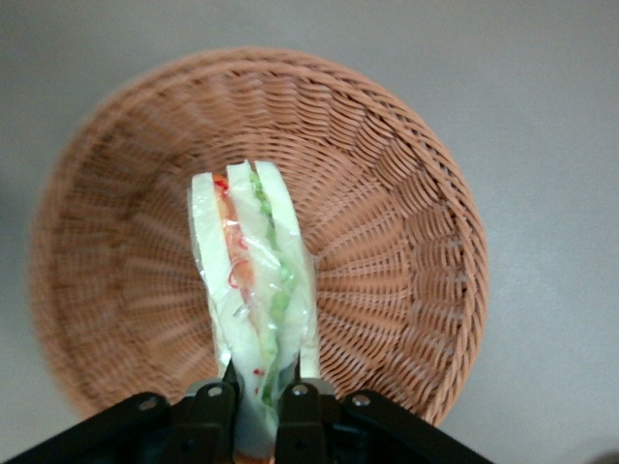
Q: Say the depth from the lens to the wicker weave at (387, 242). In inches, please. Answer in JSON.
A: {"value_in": 10.6}
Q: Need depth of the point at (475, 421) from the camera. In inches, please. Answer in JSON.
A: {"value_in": 11.5}
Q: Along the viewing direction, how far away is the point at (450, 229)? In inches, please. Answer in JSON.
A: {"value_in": 9.2}
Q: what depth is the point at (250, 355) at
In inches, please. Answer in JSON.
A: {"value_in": 5.3}
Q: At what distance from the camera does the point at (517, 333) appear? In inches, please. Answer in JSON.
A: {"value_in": 11.1}
